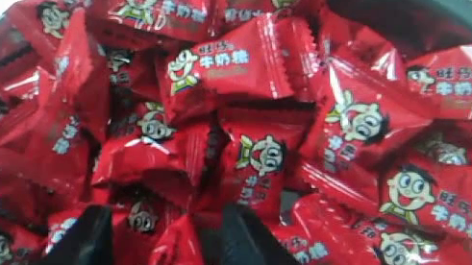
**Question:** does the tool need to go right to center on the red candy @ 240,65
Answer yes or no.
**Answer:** Yes.

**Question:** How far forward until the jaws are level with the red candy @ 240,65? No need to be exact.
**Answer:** About 3 centimeters.

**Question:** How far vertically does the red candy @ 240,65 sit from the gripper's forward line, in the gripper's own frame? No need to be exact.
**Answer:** 4 centimeters up.

